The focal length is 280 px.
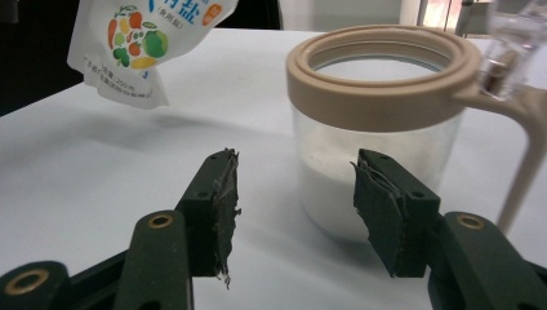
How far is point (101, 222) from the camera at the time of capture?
7.61 inches

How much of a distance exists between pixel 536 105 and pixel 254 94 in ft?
0.832

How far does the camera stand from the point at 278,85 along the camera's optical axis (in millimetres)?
322

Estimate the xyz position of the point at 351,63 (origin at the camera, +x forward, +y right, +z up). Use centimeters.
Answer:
(15.7, 4.5, 5.2)

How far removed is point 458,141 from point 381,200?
170 mm

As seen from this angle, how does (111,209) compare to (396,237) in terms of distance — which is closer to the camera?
(396,237)

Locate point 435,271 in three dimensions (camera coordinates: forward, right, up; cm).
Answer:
(6.9, 4.1, -2.9)

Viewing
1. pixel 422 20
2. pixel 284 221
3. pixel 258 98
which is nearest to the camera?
pixel 284 221

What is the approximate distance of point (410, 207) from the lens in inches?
2.80

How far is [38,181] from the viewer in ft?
0.780

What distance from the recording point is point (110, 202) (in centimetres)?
20.8

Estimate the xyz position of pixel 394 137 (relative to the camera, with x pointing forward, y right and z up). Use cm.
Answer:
(9.6, 4.2, 0.6)

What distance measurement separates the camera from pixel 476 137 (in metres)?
0.211

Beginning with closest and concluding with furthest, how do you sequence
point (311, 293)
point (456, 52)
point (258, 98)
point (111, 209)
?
point (456, 52) < point (311, 293) < point (111, 209) < point (258, 98)

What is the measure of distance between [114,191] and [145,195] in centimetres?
2.9

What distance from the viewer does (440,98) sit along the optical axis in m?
0.096

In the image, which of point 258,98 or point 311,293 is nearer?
point 311,293

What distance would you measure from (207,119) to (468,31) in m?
1.617

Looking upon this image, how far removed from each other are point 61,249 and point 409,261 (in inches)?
8.08

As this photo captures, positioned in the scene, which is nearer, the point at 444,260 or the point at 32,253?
the point at 444,260

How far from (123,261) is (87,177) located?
0.207m

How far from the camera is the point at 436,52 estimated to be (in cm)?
12.8

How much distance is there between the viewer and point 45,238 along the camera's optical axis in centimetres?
18.9
